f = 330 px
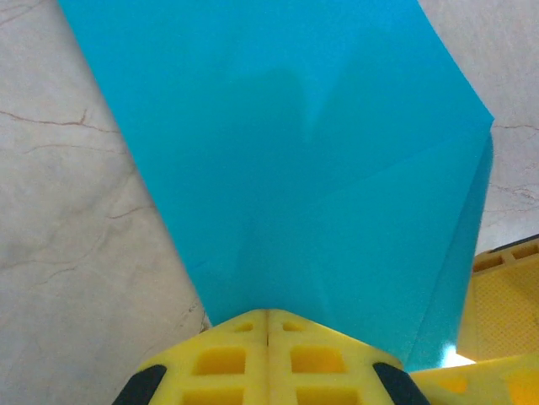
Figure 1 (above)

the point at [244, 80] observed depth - 8.6 cm.
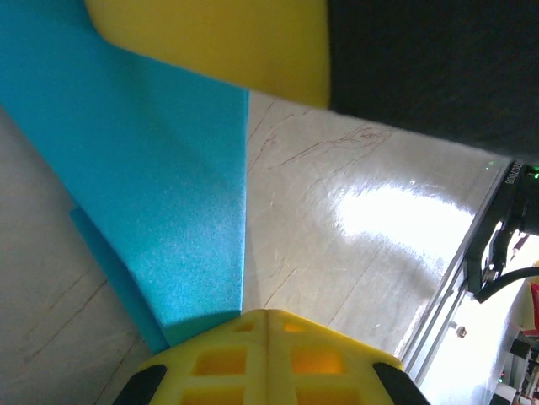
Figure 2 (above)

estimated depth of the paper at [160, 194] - 6.5 cm.
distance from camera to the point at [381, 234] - 13.9 cm.
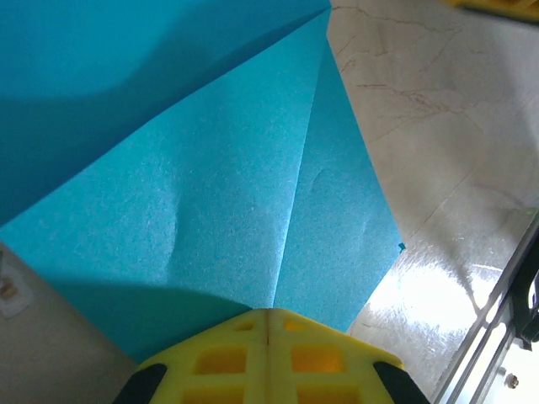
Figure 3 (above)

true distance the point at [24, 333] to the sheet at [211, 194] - 4.4 cm.
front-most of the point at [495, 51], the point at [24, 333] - The point at [24, 333].
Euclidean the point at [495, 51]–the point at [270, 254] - 18.1 cm.
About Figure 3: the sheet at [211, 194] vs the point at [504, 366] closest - The sheet at [211, 194].
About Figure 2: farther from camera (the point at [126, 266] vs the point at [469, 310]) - The point at [469, 310].
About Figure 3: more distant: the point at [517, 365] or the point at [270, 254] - The point at [517, 365].
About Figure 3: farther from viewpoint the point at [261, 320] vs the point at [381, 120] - The point at [381, 120].
